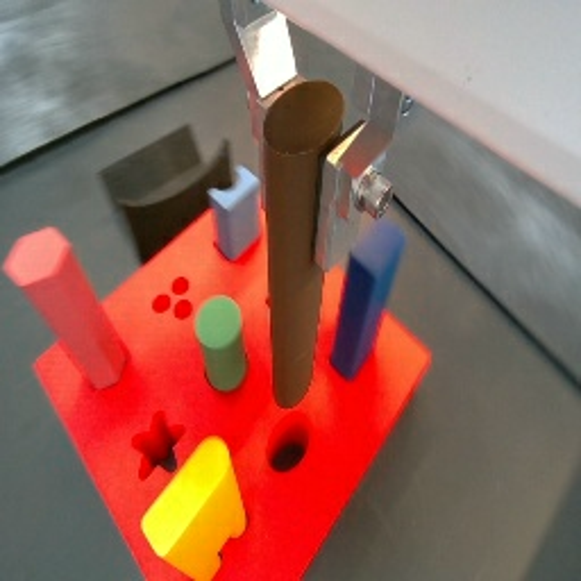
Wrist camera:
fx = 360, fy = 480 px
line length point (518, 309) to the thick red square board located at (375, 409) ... 19.8 cm
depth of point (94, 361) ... 25.1 cm
